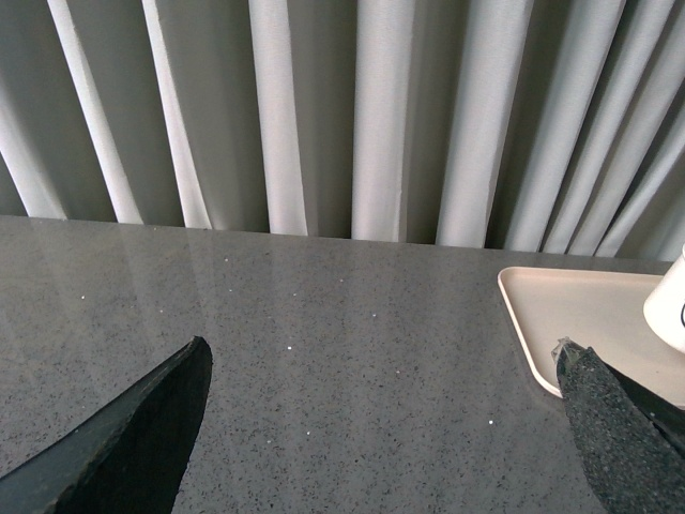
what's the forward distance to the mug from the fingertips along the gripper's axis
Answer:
Approximately 244 mm.
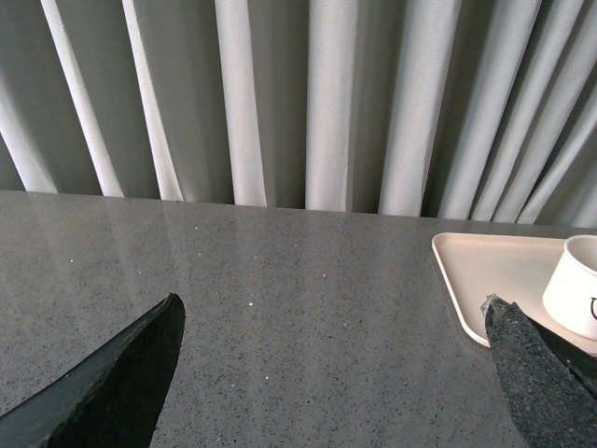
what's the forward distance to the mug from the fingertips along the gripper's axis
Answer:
Approximately 230 mm.
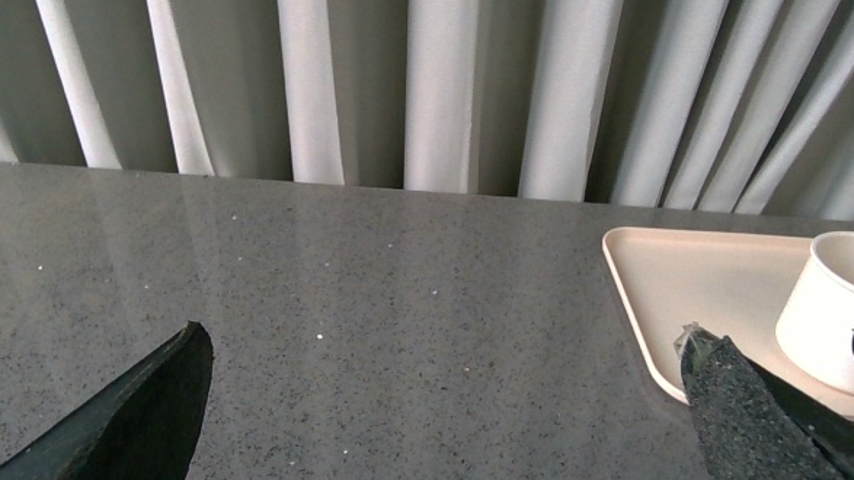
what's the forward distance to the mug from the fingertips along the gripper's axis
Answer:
Approximately 231 mm.
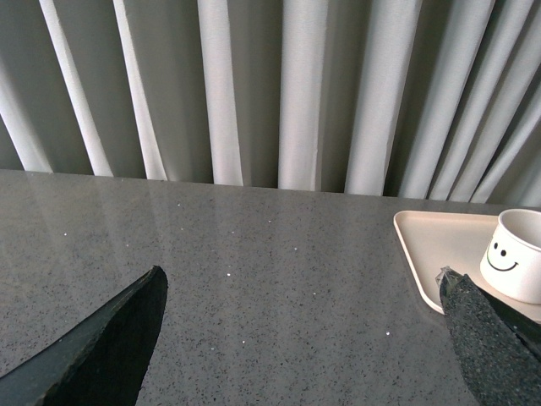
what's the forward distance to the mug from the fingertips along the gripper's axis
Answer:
Approximately 238 mm.
